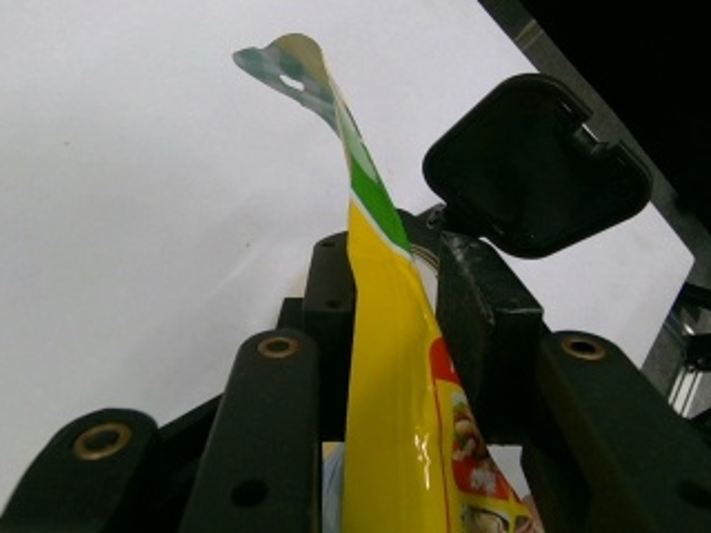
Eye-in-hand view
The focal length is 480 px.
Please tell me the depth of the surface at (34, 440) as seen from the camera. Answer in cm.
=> 21.6
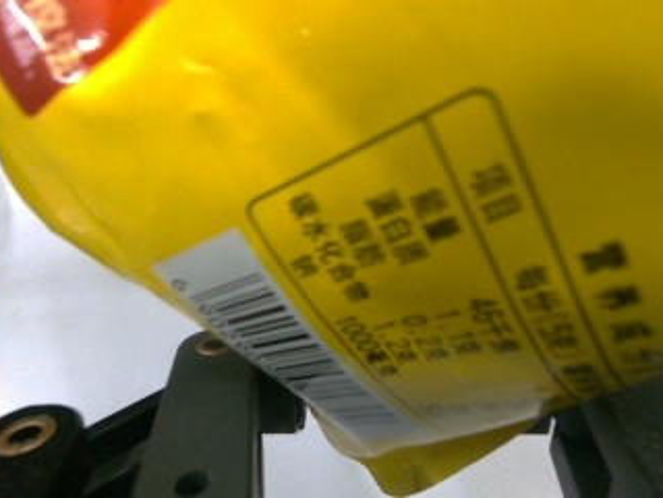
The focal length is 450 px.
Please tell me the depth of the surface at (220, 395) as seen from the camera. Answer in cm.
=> 6.8
